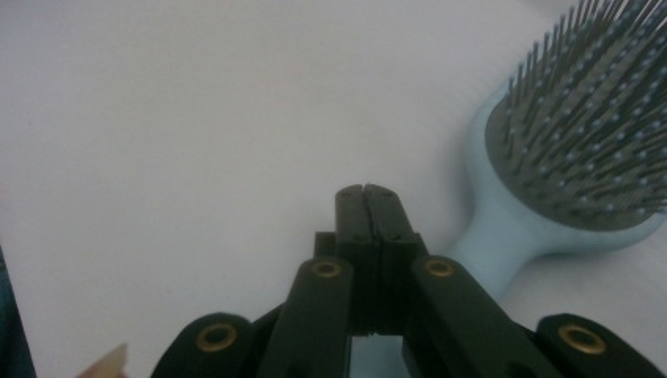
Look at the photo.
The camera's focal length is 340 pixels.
Q: I need the actual distance from pixel (271,175) to the hairbrush near (574,148), not the on-screen one.
A: about 106 millimeters
Q: Is it the case that pixel (394,117) lies farther from the camera than the hairbrush near (574,148)? True or false?
A: true
Q: Estimate the distance that separates pixel (394,117) and pixel (96,35).
A: about 168 millimeters
Q: Which lies at the greater depth: pixel (96,35) or pixel (271,175)?
A: pixel (96,35)
Q: Determine the distance from pixel (88,145) to pixel (118,55).
A: about 54 millimeters
